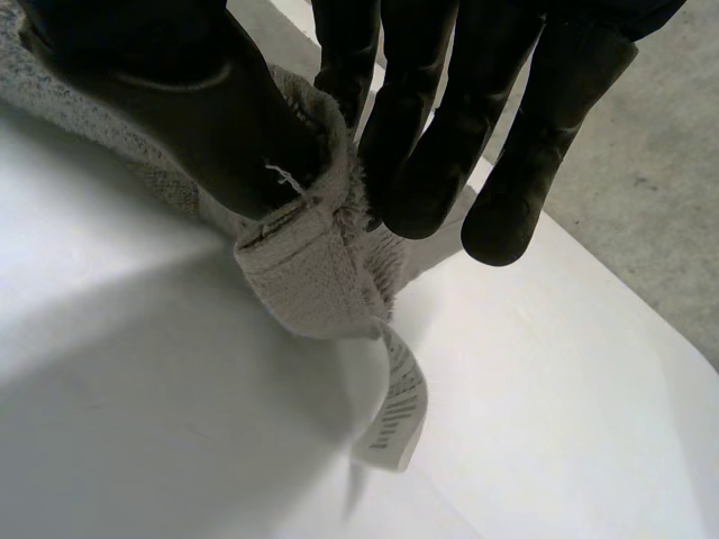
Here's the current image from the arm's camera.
Now find how far the point at (581, 235) is from the point at (697, 325).
(A) 0.103 m
(B) 0.186 m
(C) 0.337 m
(B)
Out of the point at (583, 197) and the point at (626, 307), which is closer in?
(A) the point at (583, 197)
(B) the point at (626, 307)
(B)
Of the point at (575, 466) and the point at (683, 21), which has the smaller depth?
(A) the point at (683, 21)
(B) the point at (575, 466)
(B)
How far would I have to move to get from the point at (575, 466) to the point at (583, 197) in a straight line?
(A) 1.039 m
(B) 5.026 m
(C) 2.285 m
(D) 0.472 m
(D)
Depth check: is the point at (600, 410) in front of the point at (581, 235) from the camera's point of view?
(A) No
(B) Yes
(B)
Give me the direct distance from the point at (626, 307) to the point at (683, 21).
(A) 0.587 m
(B) 0.331 m
(C) 0.187 m
(B)
